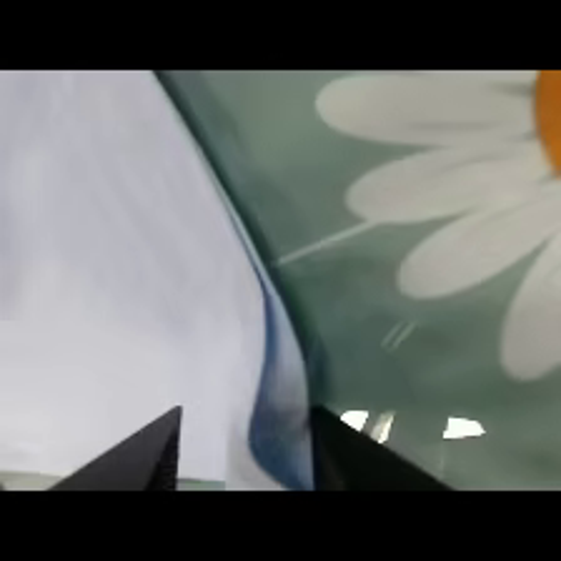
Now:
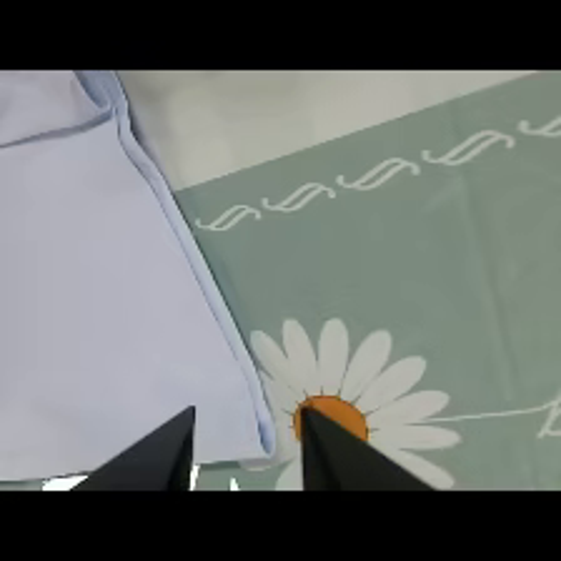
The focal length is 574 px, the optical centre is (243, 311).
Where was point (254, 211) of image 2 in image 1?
out of view
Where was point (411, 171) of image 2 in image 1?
out of view
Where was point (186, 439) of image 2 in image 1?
on the gripper
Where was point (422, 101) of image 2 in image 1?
out of view
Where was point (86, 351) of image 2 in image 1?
out of view
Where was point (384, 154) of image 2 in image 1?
out of view
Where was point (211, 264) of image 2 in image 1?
out of view
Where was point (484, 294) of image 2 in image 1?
out of view
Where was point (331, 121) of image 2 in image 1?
out of view
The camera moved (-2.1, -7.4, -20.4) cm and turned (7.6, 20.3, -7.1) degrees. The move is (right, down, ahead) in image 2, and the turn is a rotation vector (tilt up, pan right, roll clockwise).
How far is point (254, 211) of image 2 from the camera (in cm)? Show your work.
Match in image 1: out of view, so can't triangulate
Depth by eye ≈ 27.1 cm
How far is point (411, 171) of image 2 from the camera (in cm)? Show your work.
Match in image 1: out of view, so can't triangulate
Depth by eye ≈ 24.0 cm
